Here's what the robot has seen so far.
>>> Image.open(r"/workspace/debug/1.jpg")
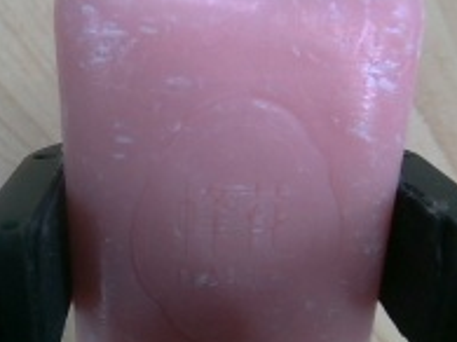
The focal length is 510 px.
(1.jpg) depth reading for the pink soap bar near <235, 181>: 6.5 cm
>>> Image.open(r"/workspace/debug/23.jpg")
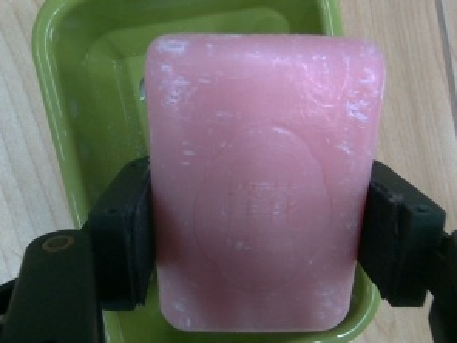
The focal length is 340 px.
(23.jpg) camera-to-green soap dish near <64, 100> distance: 9.5 cm
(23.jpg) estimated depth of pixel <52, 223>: 13.1 cm
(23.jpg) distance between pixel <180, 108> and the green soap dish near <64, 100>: 5.1 cm
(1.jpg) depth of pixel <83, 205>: 6.6 cm
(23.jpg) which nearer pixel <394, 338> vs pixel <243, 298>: pixel <243, 298>
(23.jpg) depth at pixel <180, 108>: 6.2 cm
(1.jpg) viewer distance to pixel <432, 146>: 15.1 cm
